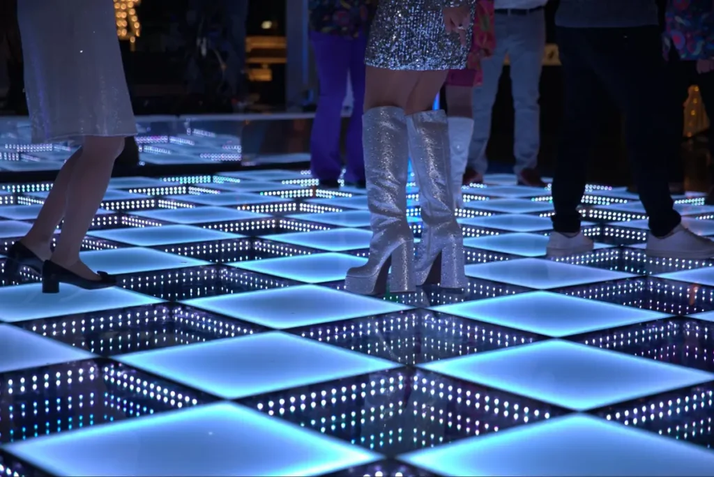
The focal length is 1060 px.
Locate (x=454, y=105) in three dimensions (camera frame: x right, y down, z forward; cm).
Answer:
(38, -52, 414)

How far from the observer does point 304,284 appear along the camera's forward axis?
2717 mm

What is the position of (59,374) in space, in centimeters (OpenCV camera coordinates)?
(-53, 24, 190)

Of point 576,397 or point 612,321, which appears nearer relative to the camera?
point 576,397

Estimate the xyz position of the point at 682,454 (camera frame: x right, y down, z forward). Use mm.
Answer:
(471, 313, 1529)

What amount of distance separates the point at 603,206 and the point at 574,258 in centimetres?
135

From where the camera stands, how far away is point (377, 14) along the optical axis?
260 centimetres

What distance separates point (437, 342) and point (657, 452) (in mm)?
674

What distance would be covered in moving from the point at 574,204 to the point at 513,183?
2.08m

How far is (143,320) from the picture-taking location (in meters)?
2.32

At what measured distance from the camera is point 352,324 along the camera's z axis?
228 centimetres

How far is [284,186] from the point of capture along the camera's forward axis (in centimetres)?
509

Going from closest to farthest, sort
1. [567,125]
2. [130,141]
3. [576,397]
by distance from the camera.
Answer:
[576,397]
[567,125]
[130,141]

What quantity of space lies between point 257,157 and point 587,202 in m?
2.37

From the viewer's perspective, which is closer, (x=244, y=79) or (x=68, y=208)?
(x=68, y=208)

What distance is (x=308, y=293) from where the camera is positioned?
2.61 metres

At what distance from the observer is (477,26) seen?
439cm

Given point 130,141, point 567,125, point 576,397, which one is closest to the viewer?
point 576,397

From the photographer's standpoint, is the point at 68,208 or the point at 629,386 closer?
the point at 629,386

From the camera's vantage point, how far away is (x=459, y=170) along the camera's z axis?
4121 millimetres

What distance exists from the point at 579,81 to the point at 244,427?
1927mm

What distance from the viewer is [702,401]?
177 centimetres

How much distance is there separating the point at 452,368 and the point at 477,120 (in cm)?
348
